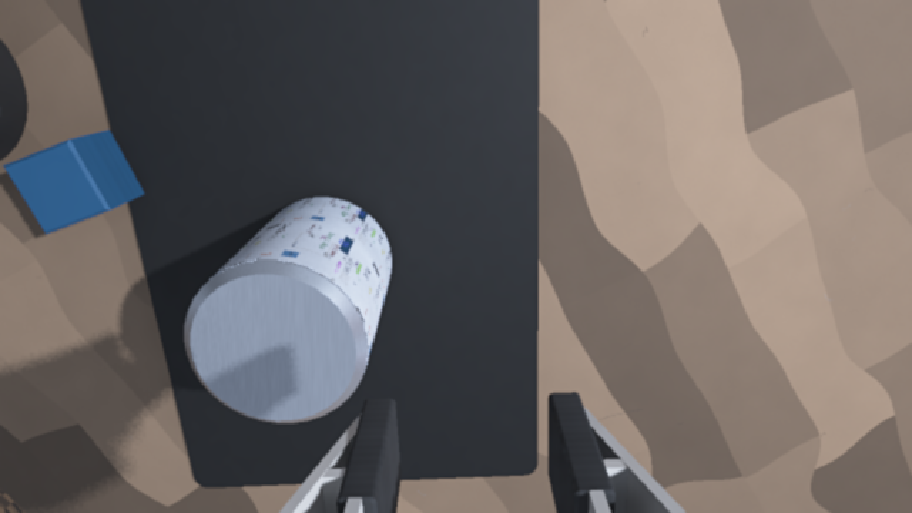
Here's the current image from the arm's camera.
Prompt: Looking at the gripper, is the cube seen at (74, 180) off to its left or its right?
Response: Left.

Prompt: Looking at the gripper, is the can seen at (292, 314) off to its left or its right?
Response: Left.

Prompt: Looking at the gripper, is the spot at (837, 44) off to its left or its right?
Response: Right.

Prompt: Looking at the gripper, is the spot at (53, 321) off to its left or its right?
Response: Left.

Prompt: Looking at the gripper, is the spot at (211, 308) off to its left or its right?
Response: Left.

